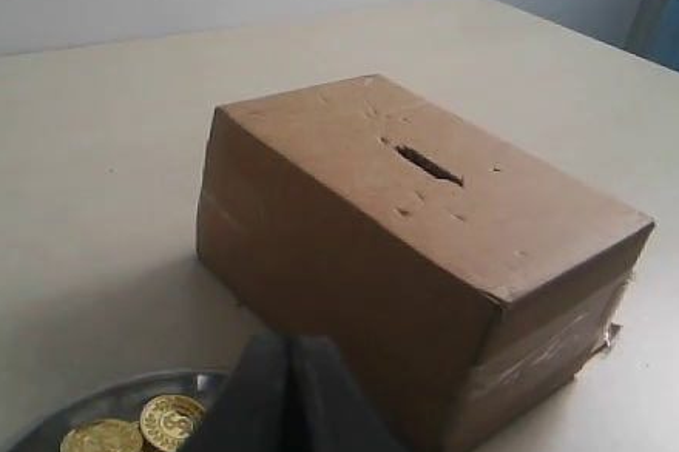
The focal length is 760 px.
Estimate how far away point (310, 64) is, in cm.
77.3
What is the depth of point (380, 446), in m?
0.08
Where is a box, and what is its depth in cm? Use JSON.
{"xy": [368, 219], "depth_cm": 33.8}
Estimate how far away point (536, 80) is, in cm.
81.8
